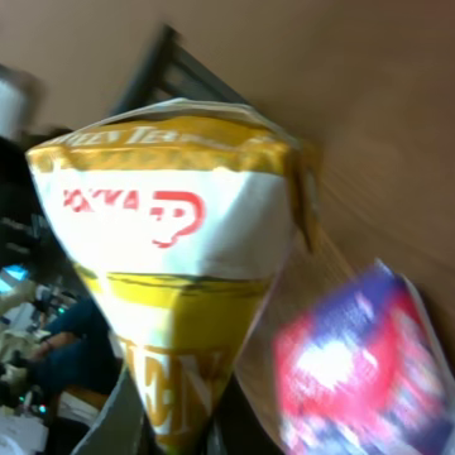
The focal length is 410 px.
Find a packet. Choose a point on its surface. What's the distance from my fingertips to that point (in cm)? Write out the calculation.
Where the fingertips would meet: pixel (177, 375), depth ≈ 9.5 cm
Packet: pixel (368, 392), depth ≈ 26.1 cm
Ahead = object depth − fingertip depth = 26.1 − 9.5 = 16.6 cm
Right of the fingertips ≈ 12.2 cm
Down from the fingertips ≈ 7.2 cm
Straight-line distance = √(ahead² + right² + down²) = √(16.6² + 12.2² + 7.2²) = 21.8 cm
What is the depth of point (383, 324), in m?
0.281
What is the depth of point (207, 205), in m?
0.064
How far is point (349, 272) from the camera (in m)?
0.412
